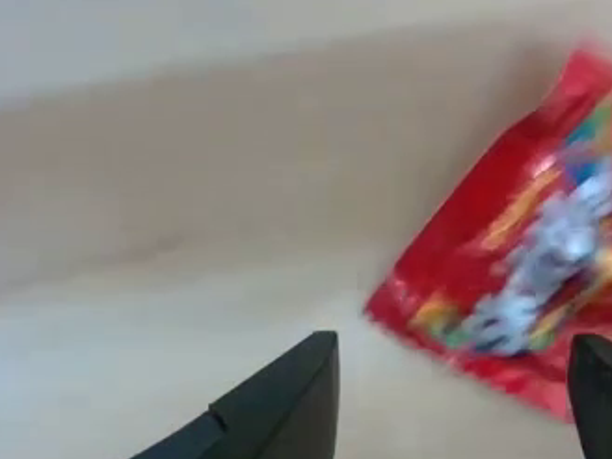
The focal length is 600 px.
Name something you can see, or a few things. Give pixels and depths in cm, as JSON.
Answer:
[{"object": "red packet", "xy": [603, 251], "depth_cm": 11.8}]

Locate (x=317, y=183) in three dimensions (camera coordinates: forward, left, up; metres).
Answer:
(0.133, -0.003, 0.010)

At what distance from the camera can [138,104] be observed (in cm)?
13.3

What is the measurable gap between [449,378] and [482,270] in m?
0.032

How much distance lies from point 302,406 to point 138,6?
0.291ft

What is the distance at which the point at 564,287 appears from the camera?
0.399 feet

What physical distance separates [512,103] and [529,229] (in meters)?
0.028

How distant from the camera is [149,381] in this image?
147mm

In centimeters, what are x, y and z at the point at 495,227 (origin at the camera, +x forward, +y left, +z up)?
(12.1, -3.9, 0.0)

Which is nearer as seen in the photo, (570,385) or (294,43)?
(570,385)

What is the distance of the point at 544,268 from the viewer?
121mm

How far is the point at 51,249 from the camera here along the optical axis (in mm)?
141

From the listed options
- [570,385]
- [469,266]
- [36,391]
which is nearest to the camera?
[570,385]

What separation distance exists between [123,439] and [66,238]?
0.050 meters

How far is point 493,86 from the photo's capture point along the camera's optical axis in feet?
0.412

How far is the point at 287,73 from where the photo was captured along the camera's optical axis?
129 millimetres

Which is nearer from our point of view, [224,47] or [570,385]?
[570,385]

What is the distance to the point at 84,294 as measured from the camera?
14.3 centimetres
